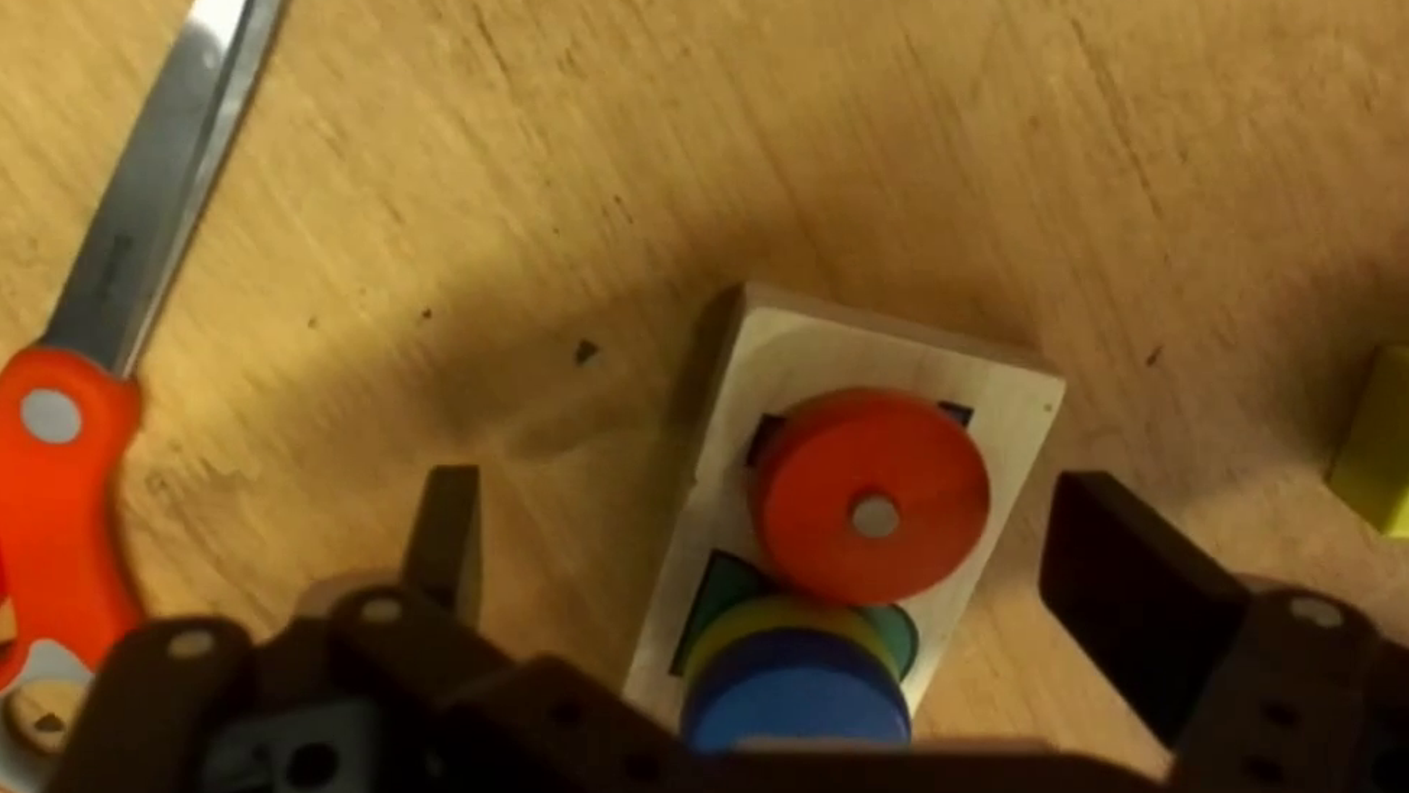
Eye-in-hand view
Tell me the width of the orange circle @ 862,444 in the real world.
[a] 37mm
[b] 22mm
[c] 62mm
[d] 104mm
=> a
